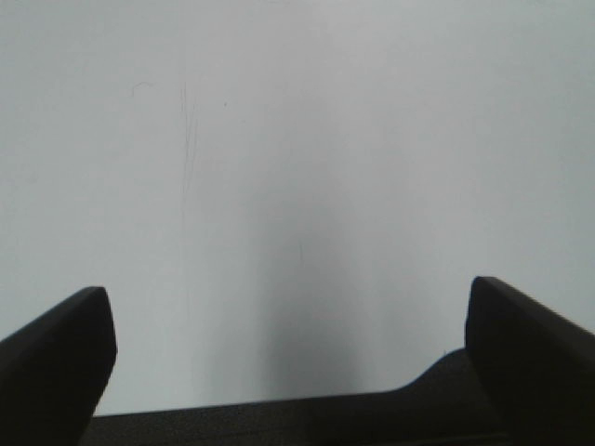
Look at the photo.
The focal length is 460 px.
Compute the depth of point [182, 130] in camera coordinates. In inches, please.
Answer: 14.2in.
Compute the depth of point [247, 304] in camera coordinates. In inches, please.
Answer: 12.7in.
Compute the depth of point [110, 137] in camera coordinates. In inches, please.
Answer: 14.0in.
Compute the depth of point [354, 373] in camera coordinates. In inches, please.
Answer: 12.3in.
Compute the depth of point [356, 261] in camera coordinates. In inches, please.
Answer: 13.2in.
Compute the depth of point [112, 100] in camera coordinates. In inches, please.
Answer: 14.3in.
